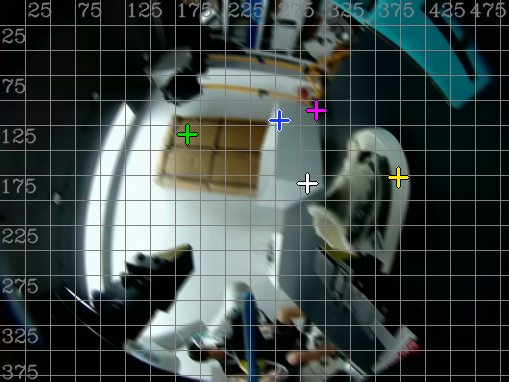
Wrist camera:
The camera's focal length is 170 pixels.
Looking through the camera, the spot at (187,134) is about 160.9 cm away.
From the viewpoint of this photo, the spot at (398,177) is 15.5 cm away.
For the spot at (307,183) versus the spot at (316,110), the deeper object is the spot at (316,110).
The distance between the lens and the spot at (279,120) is 47.6 cm.
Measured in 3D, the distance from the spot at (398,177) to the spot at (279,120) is 39.0 cm.
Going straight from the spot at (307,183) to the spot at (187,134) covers 156.6 cm.
